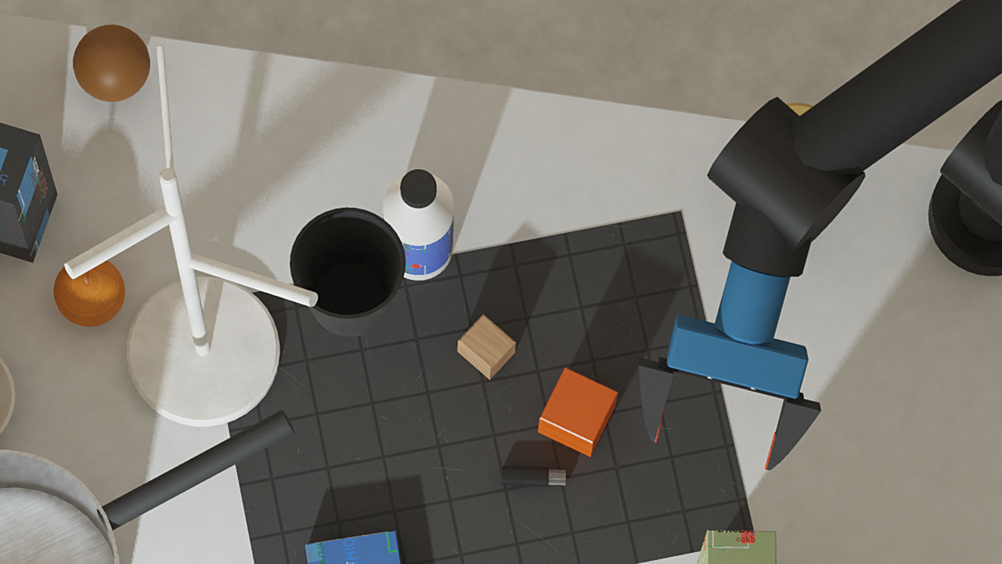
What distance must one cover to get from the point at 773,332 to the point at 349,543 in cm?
48.9

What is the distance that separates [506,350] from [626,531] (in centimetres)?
18.3

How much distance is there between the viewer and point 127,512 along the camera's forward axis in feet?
10.55

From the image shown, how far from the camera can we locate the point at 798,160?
293.7cm

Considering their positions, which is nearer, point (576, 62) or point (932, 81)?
point (932, 81)

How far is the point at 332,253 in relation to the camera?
3135mm

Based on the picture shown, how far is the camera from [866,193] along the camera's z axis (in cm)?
342.6

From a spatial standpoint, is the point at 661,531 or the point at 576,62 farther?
the point at 576,62

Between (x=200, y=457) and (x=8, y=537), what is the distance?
8.37 inches

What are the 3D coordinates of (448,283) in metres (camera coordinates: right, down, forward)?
(-0.045, 0.001, 3.395)

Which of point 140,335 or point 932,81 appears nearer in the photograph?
point 932,81

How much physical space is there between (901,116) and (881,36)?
1.31 metres

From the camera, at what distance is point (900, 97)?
2.90 m

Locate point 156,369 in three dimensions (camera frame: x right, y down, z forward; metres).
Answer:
(-0.293, 0.074, 3.354)

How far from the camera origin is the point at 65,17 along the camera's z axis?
13.757ft

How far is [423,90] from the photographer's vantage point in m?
3.44

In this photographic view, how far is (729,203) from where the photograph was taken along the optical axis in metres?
3.42
